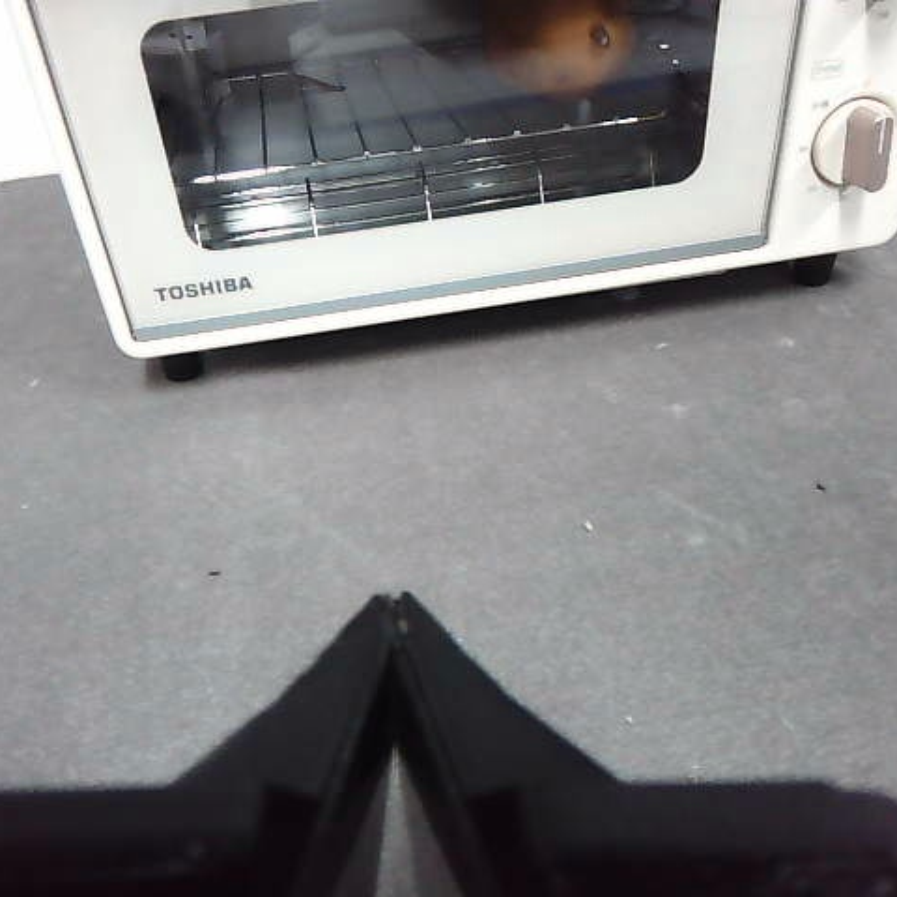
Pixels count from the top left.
Question: how far to the oven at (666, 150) from the fingertips
Answer: 31 centimeters

